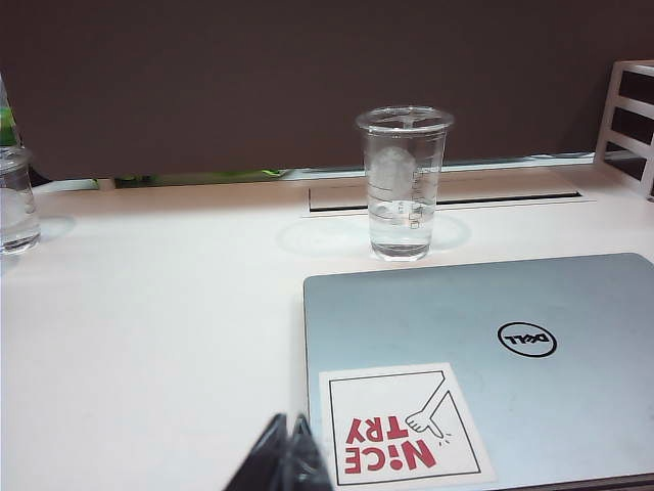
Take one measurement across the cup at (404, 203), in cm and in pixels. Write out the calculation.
Actual size ≈ 15.8 cm
Edge pixels: (404, 106), (404, 260)
Size in the image = 260 − 106 = 154 px
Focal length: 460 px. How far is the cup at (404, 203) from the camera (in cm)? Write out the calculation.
Distance from the camera = focal length × actual size / size in the image = 460 × 15.8 / 154 = 47.2 cm
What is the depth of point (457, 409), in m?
0.28
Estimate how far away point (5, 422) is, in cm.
30.9
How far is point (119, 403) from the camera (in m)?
0.32
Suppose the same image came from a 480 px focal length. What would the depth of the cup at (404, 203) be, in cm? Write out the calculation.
Distance from the camera = focal length × actual size / size in the image = 480 × 15.8 / 154 = 49.2 cm
